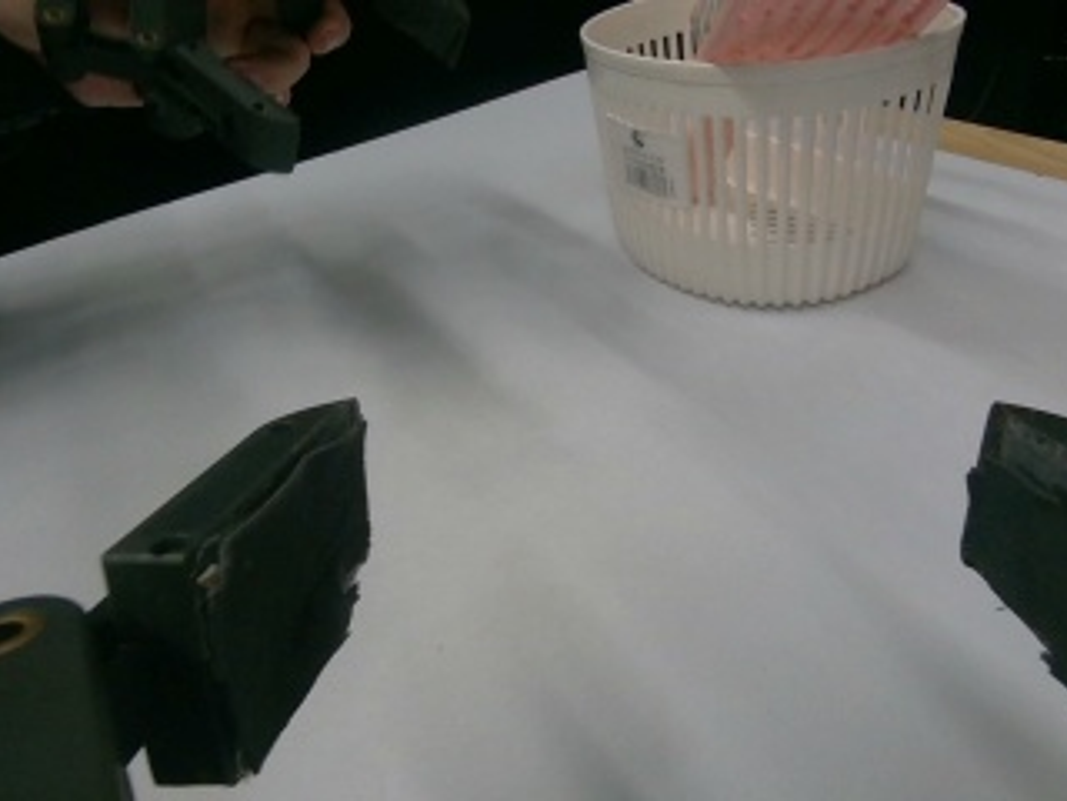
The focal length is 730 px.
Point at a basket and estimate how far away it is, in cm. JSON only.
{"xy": [771, 165], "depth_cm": 26.6}
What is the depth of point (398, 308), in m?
0.35
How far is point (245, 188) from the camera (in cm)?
51.6
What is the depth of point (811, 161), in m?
0.27
